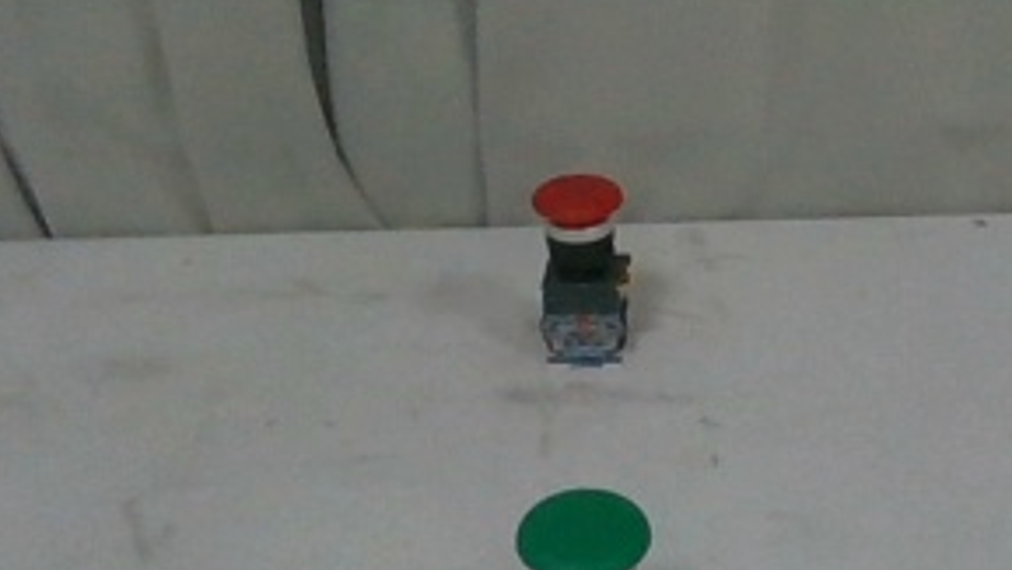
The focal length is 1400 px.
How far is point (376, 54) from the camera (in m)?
0.650
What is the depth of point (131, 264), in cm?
69.6
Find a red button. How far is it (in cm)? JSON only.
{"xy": [572, 201], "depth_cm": 57.9}
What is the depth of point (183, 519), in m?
0.524
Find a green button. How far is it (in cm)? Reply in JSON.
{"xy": [583, 540], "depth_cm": 39.0}
